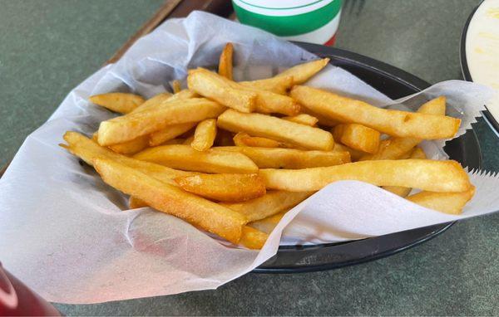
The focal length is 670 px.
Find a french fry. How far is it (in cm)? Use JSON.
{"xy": [374, 176], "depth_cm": 29.8}
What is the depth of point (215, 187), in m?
0.308
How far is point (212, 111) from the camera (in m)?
0.350
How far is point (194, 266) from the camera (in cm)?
30.1
